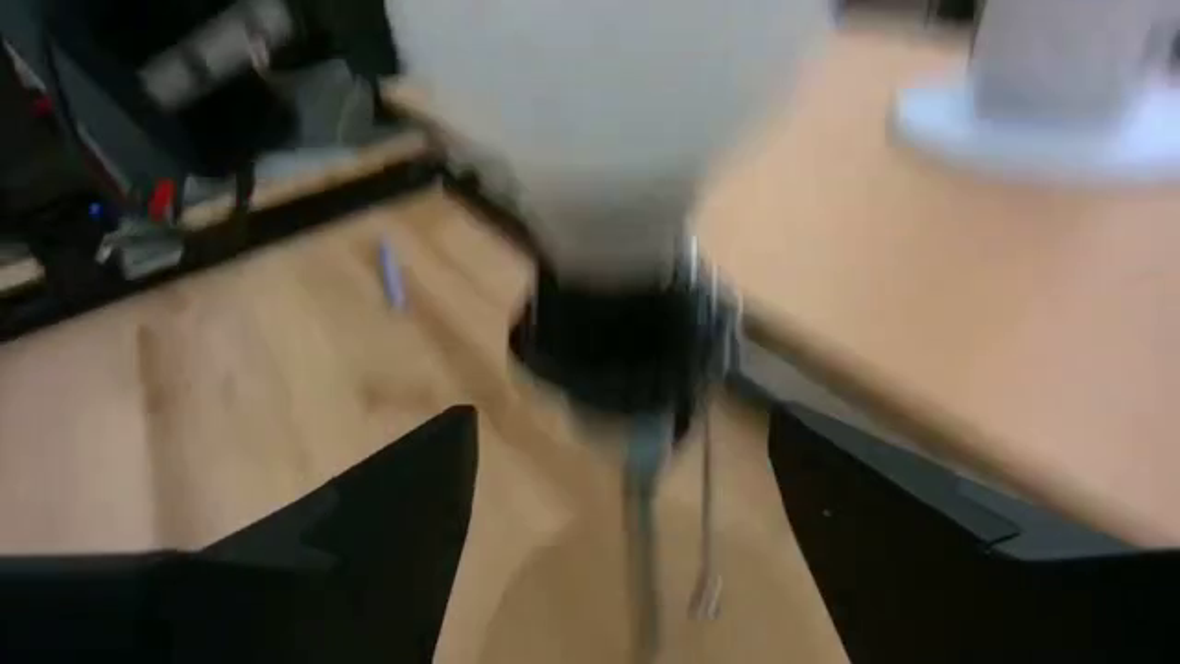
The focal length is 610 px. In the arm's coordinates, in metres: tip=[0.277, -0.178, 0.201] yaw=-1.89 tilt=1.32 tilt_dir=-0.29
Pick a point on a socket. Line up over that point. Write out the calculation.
Socket: at (618, 342)
Spot straight below the gripper: below the picture
Offset right in the picture ~ -0.004 m
Offset up in the picture ~ 0.053 m
Picture right, in the arm's axes = (cos(yaw), sin(yaw)) = (cos(-1.89), sin(-1.89)) = (-0.314, -0.949)
Picture up, in the arm's axes = (-sin(yaw), cos(yaw)) = (0.949, -0.314)
Move = offset right * picture right + offset up * picture up = -0.004 * (-0.314, -0.949) + 0.053 * (0.949, -0.314) = (0.052, -0.013) m
Goal = tip + move = (0.277, -0.178) + (0.052, -0.013) = (0.329, -0.191) m
Length of the move = sqrt(0.052**2 + (-0.013)**2) = 0.054 m
Lined up already (within 0.02 m)? 0.054 >= 0.02, so no
